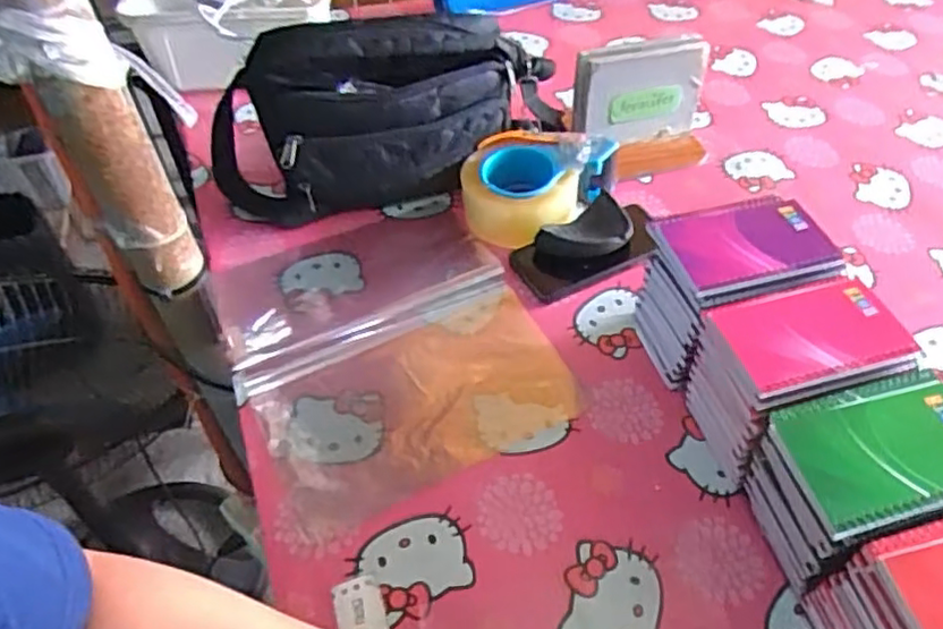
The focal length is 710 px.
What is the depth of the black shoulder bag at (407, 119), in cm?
73.2
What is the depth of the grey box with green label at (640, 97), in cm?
81.8
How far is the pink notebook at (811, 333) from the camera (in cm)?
51.7
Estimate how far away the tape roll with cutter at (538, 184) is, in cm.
75.2
